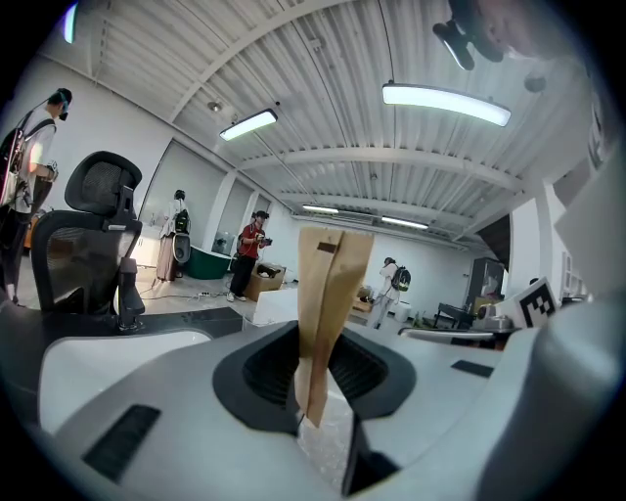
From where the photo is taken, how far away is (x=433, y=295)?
373.6 centimetres

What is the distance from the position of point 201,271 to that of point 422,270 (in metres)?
5.86

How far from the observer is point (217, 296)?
2.22 metres

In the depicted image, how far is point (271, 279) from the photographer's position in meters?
2.93

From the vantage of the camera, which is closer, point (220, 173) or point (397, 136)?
point (397, 136)

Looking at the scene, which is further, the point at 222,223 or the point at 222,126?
the point at 222,223

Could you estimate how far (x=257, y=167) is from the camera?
342.7 centimetres

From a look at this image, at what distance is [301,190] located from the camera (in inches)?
166.15

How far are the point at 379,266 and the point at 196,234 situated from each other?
5190 mm

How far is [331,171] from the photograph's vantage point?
293.8 centimetres

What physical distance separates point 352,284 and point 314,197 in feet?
14.62

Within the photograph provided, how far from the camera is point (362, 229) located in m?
4.58

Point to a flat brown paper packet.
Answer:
[331,294]

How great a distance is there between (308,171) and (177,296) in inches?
135.83

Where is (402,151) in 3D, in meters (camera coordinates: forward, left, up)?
(1.722, -1.308, 1.441)

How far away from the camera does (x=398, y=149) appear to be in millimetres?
1747

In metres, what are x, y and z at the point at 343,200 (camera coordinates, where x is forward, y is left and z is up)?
(3.877, -0.850, 1.363)

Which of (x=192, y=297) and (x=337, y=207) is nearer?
(x=192, y=297)
